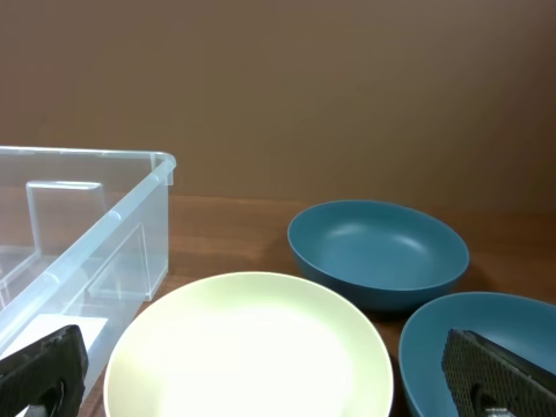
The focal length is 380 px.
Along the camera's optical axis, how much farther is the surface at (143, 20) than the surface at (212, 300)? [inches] Just about 7.0 inches.
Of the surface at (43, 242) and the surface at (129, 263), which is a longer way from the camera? It's the surface at (43, 242).
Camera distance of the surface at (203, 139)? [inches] The surface at (203, 139) sits about 23.8 inches away.
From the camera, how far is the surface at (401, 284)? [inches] Approximately 16.9 inches.
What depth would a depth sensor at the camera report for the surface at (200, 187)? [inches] It's about 25.3 inches away.
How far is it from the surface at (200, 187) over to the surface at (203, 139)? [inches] Estimated: 3.3 inches.
